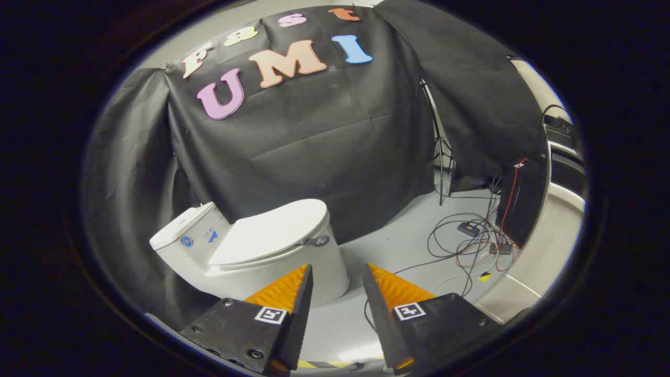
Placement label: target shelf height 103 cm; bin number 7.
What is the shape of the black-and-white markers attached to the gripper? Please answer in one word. Square
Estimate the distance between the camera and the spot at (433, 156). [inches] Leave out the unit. 35.4
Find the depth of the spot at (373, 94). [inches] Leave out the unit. 27.0
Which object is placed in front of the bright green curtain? The curtain is black rather than bright green, and a white toilet stands in front of it.
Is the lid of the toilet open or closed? It is closed.
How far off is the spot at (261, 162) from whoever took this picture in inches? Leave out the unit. 28.7
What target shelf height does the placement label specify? 103 cm
